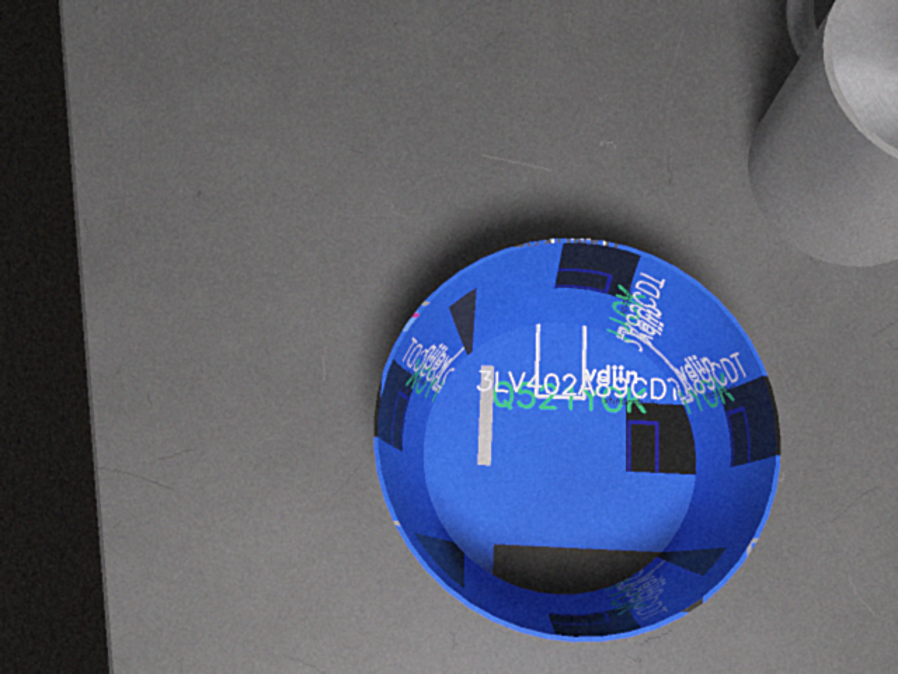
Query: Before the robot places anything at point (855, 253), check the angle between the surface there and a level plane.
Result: 90 degrees
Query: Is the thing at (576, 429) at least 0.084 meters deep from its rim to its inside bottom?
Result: no
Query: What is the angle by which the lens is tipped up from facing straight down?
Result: 15 degrees
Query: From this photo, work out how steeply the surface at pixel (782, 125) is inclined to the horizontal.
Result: 90 degrees
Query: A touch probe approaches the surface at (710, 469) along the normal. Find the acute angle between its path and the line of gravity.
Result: 73 degrees
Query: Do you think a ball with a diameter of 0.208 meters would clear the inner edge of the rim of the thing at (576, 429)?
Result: no
